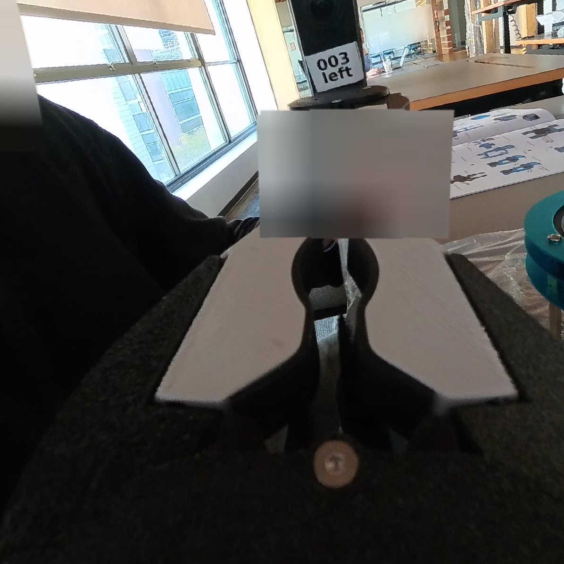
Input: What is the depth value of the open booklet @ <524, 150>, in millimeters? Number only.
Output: 481
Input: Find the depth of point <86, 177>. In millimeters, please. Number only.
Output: 372
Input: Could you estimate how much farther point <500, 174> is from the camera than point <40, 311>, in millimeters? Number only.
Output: 146
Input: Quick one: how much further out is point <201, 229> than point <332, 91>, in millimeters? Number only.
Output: 202
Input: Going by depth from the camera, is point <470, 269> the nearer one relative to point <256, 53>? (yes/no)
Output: Yes.
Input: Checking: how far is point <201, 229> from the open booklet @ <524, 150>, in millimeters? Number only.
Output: 462
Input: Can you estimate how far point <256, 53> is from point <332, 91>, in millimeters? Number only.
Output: 5016
